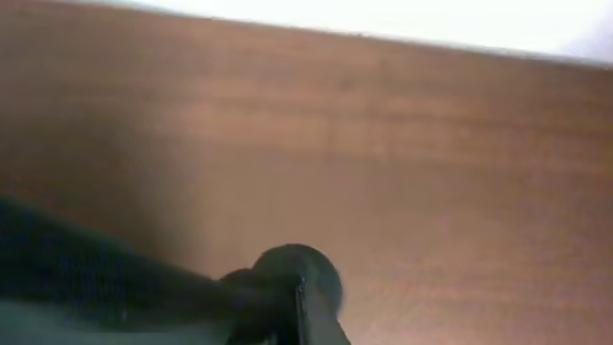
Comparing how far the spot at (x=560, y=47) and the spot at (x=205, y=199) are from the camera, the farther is the spot at (x=560, y=47).
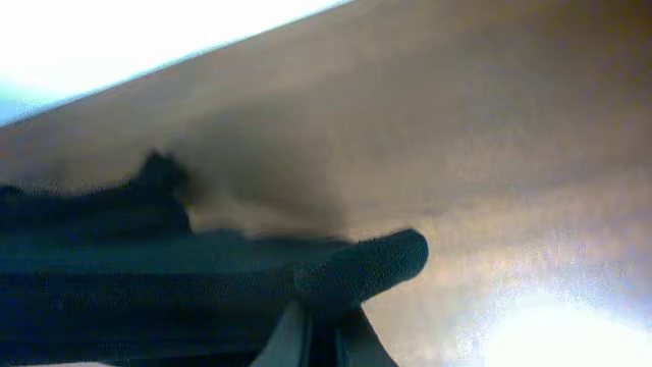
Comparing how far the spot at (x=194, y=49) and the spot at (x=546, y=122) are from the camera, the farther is the spot at (x=194, y=49).
